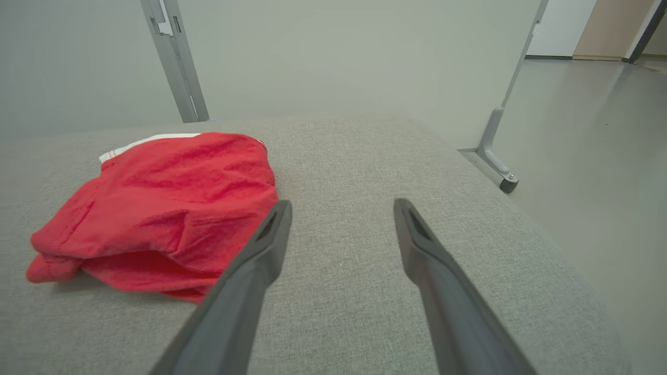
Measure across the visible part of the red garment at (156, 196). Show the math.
Physical size ≈ 11.7 cm
Opposite edges: (145, 291), (163, 139)
Size in the image = √((163 − 145)² + (291 − 139)²) = 153 px
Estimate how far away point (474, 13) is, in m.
0.693
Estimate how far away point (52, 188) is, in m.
0.273
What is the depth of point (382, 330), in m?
0.178
